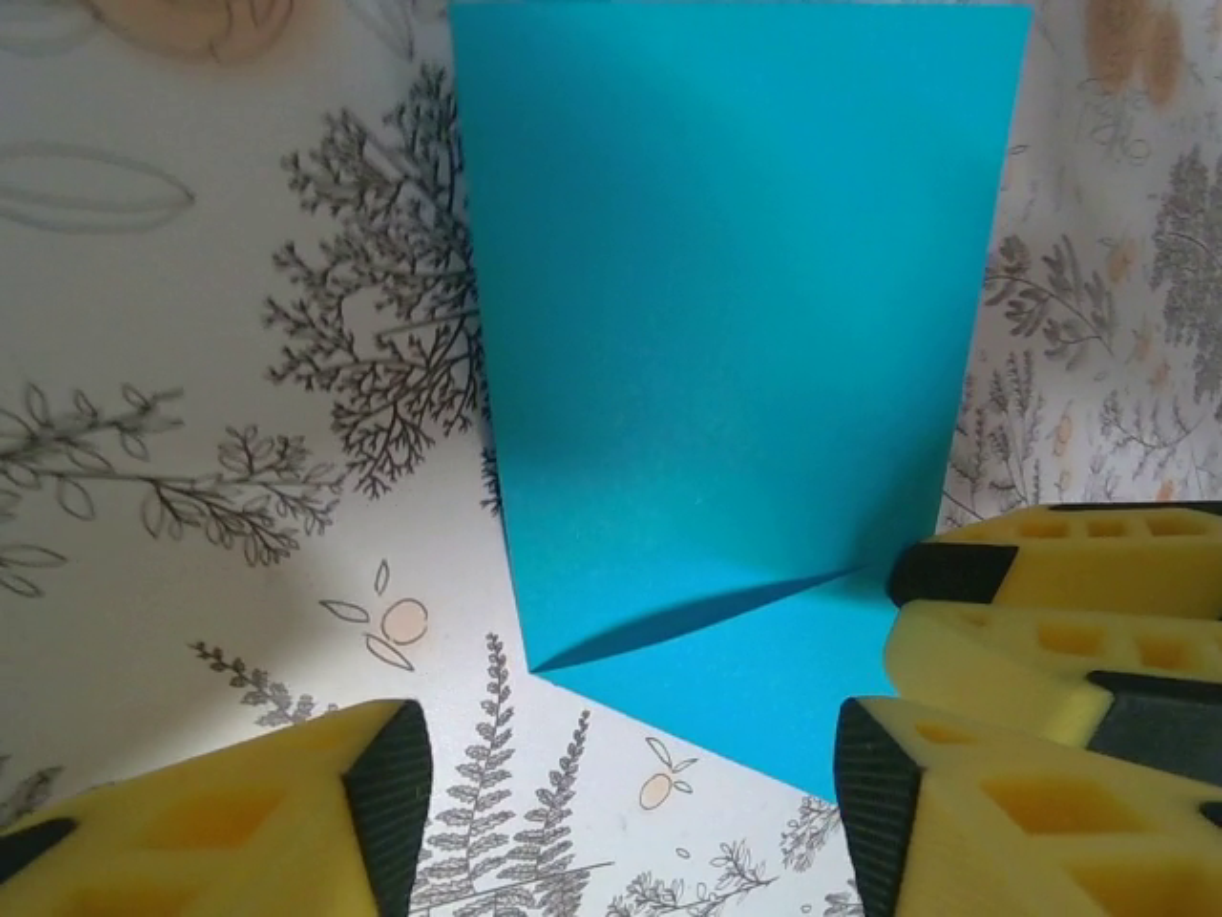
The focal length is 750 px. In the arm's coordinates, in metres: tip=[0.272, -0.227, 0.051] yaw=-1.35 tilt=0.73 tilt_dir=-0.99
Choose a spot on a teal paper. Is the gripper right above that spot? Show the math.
Teal paper: pixel (732, 201)
Spot straight below the gripper: (484, 634)
Offset right in the image: about 0.048 m
Offset up in the image: about 0.069 m
Image right, in the arm's axes = (cos(yaw), sin(yaw)) = (cos(-1.35), sin(-1.35)) = (0.219, -0.976)
Image up, in the arm's axes = (-sin(yaw), cos(yaw)) = (0.976, 0.219)
Move = offset right * image right + offset up * image up = 0.048 * (0.219, -0.976) + 0.069 * (0.976, 0.219) = (0.078, -0.032) m
New position = tip + move = (0.272, -0.227) + (0.078, -0.032) = (0.350, -0.259) m
Distance to move = sqrt(0.078^2 + (-0.032)^2) = 0.084 m
Lined up (within 0.02 m)? 0.084 >= 0.02, so no
